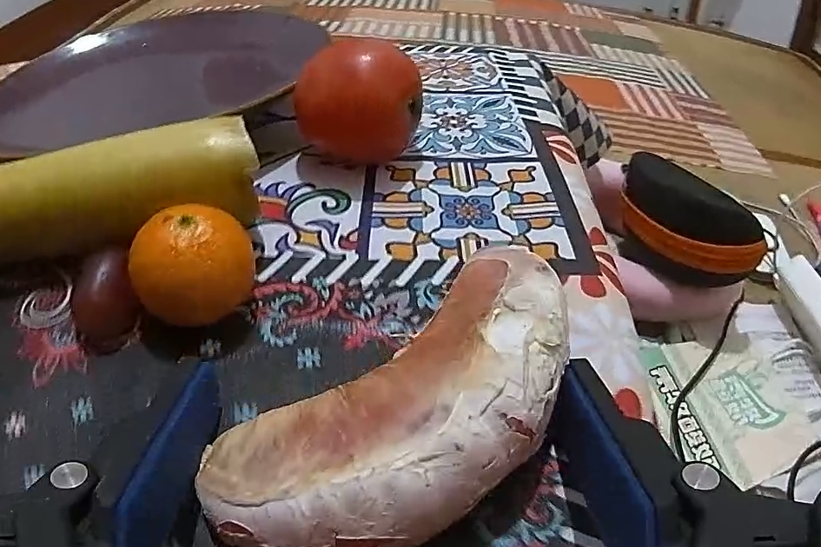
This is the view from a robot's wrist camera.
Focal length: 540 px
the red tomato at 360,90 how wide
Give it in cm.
4.6 cm
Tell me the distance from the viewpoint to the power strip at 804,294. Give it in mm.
339 mm
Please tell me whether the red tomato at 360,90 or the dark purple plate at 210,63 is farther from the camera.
the dark purple plate
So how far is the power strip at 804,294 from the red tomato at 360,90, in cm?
40.3 cm
